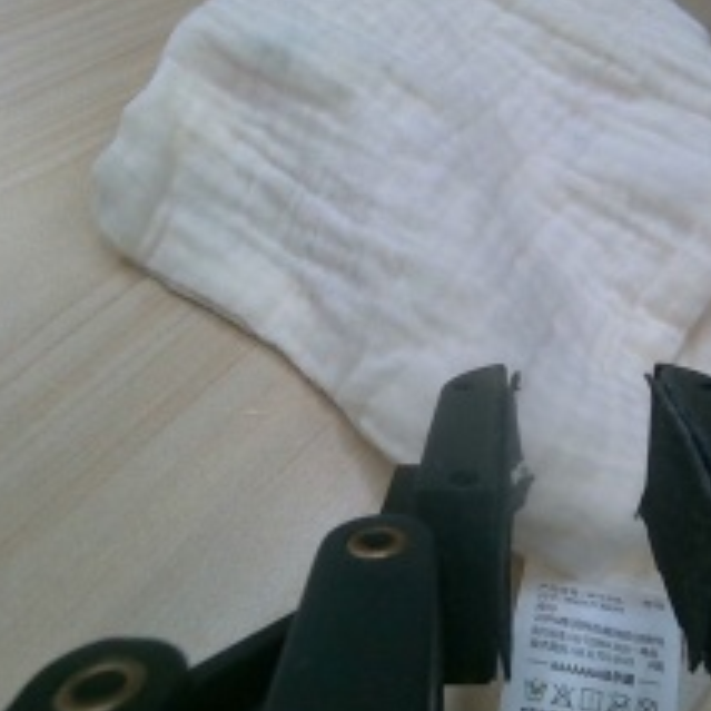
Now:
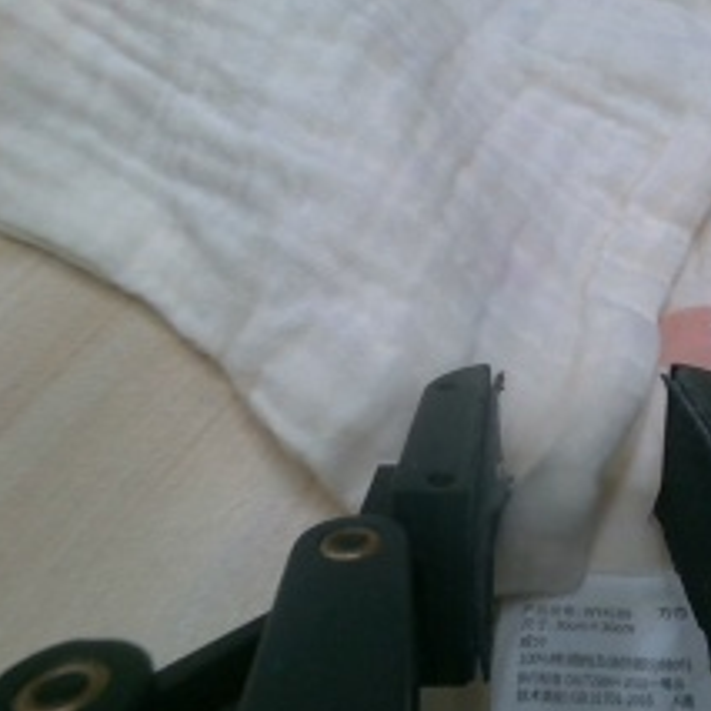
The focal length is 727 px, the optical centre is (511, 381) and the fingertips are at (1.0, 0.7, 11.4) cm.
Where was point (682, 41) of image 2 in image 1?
[694, 172]
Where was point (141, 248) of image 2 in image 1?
[276, 308]
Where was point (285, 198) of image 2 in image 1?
[385, 275]
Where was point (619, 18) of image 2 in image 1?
[647, 149]
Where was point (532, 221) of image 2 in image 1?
[566, 305]
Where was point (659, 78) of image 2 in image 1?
[673, 201]
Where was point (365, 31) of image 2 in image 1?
[450, 156]
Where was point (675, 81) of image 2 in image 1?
[686, 204]
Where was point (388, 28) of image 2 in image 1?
[466, 154]
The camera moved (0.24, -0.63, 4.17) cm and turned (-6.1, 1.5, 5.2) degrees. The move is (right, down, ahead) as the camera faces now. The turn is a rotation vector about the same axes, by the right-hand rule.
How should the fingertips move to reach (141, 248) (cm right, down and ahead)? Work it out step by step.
Match in image 1: (276, 308)
Lens distortion: small
Corrected for the turn = (276, 308) rotated by (6.1, -1.5, -5.2) degrees = (242, 251)
Parallax in x = 242 - 141 = 101 px
Pixels from centre = 242 - 511 = -269 px
Depth = (focal length · move right - pixels from centre · move ahead) / parallax = (727 · 0.24 - (-269) · 4.17) / 101 = (174.48 - (-1121.73)) / 101 = 1296.21 / 101 = 12.8 cm
Right of the camera = (x - centre x) · depth / focal length = (141 - 511) · 12.8 / 727 = -6.5 cm
Down from the camera = (y - centre y) · depth / focal length = (248 - 381) · 12.8 / 727 = -2.3 cm
Offset = (right, down, depth) - fingertips = (-6.5, -2.3, 12.8) - (1.0, 0.7, 11.4) = (-7.5, -3.0, 1.4) cm
Is that point where the fingertips would close? no
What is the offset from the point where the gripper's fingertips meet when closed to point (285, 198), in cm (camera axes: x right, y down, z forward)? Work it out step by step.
Match in image 1: (385, 275)
Lens distortion: small
Corrected for the turn = (385, 275) rotated by (6.1, -1.5, -5.2) degrees = (350, 207)
Parallax in x = 350 - 285 = 65 px
Pixels from centre = 350 - 511 = -161 px
Depth = (focal length · move right - pixels from centre · move ahead) / parallax = (727 · 0.24 - (-161) · 4.17) / 65 = (174.48 - (-671.37)) / 65 = 845.85 / 65 = 13.0 cm
Right of the camera = (x - centre x) · depth / focal length = (285 - 511) · 13.0 / 727 = -4.0 cm
Down from the camera = (y - centre y) · depth / focal length = (198 - 381) · 13.0 / 727 = -3.3 cm
Offset = (right, down, depth) - fingertips = (-4.0, -3.3, 13.0) - (1.0, 0.7, 11.4) = (-5.0, -4.0, 1.6) cm
Is that point where the fingertips would close? no
